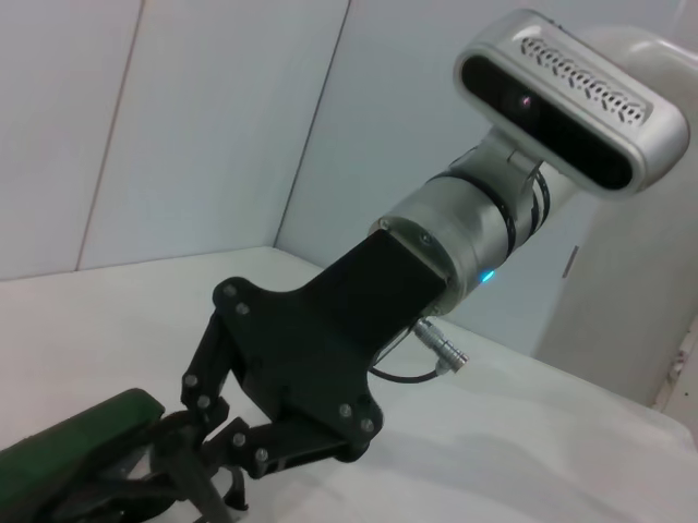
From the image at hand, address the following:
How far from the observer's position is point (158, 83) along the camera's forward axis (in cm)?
61.5

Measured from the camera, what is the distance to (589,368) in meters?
1.767

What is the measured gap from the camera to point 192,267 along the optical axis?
2.455 feet

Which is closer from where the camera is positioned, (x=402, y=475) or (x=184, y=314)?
(x=402, y=475)

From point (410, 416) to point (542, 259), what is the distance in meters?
0.372

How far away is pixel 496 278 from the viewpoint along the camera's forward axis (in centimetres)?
86.2

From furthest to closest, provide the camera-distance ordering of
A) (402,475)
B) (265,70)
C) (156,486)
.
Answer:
1. (265,70)
2. (402,475)
3. (156,486)

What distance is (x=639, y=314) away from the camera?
1.758 metres

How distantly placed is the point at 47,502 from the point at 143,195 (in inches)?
18.40

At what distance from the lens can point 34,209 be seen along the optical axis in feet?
1.771

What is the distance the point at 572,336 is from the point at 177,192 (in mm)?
1272

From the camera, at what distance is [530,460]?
552 millimetres

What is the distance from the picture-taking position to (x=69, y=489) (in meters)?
0.237

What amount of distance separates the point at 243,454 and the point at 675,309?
1828 mm

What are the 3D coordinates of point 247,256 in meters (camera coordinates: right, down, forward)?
(-0.125, -0.011, 0.871)

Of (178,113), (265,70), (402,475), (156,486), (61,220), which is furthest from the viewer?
(265,70)

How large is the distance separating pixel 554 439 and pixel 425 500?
8.75 inches

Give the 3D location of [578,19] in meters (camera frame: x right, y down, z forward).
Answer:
(0.276, -0.288, 0.785)

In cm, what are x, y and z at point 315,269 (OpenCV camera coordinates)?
(-3.7, 0.7, 92.7)

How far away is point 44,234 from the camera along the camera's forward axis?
0.561m

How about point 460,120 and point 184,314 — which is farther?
point 460,120

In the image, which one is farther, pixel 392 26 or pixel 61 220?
pixel 392 26

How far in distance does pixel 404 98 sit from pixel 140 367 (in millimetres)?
538
